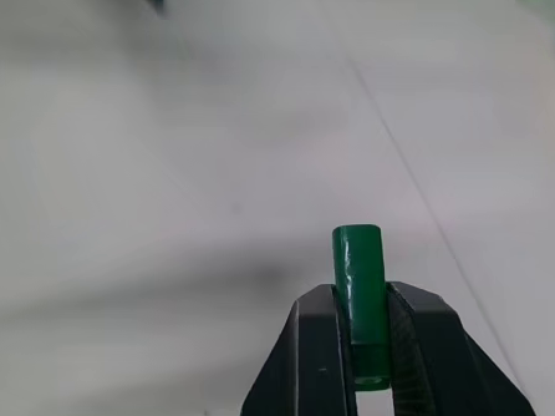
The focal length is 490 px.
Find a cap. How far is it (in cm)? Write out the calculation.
Pixel: (359, 292)
Edges: (354, 224), (371, 390)
Apparent span = √((371 - 354)² + (390 - 224)²) = 167 px
Actual span ≈ 3.4 cm
Distance = focal length · actual span / apparent span = 490 · 3.4 / 167 = 10.0 cm
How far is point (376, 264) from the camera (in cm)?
10.0
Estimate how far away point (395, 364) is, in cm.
8.8
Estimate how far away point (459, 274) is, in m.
0.263
